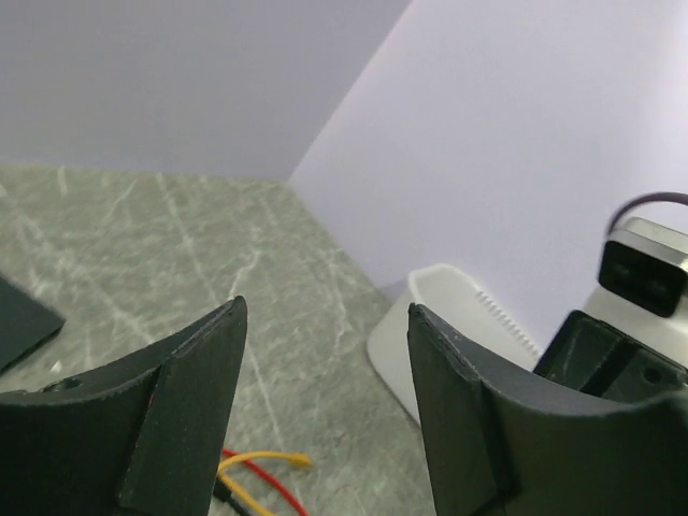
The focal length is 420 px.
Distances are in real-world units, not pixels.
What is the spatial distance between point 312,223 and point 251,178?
0.16m

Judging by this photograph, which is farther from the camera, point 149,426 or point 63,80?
point 63,80

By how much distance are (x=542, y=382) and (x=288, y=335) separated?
535 mm

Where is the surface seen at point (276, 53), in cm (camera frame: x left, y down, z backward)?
(10.7, -33.7, -67.9)

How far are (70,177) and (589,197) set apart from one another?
78.9 centimetres

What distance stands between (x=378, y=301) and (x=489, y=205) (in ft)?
0.91

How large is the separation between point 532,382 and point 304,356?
0.53 metres

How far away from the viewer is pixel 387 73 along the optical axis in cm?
84.7

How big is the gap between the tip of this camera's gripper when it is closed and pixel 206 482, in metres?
0.06

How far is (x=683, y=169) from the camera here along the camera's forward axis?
0.63 meters

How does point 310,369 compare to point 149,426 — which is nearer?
point 149,426

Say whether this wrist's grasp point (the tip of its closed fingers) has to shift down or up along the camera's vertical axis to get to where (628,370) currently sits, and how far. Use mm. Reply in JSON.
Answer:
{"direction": "down", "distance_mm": 38}

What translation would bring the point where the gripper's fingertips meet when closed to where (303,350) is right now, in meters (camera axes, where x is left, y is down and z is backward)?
(0.049, 0.110, -0.445)

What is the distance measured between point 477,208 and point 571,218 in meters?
0.16

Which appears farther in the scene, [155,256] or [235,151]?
[235,151]

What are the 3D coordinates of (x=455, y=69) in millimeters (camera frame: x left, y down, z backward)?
(-211, -358, -781)

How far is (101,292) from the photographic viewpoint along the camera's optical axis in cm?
45.9

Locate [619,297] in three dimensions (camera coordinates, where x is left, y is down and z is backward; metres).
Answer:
(-0.157, 0.021, -0.236)

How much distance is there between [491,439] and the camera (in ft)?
0.22

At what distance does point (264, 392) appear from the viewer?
19.60 inches

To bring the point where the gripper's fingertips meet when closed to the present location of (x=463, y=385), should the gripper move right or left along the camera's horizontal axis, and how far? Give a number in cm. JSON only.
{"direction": "right", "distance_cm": 3.0}

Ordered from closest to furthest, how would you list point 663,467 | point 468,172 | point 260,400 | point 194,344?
point 663,467 → point 194,344 → point 260,400 → point 468,172

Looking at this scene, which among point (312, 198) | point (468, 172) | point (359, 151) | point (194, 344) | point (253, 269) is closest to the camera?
point (194, 344)

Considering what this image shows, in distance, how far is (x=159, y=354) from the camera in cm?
9.4

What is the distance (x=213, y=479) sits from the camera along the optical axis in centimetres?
11.6

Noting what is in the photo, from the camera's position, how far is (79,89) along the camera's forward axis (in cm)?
50.8

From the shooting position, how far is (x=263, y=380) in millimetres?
512
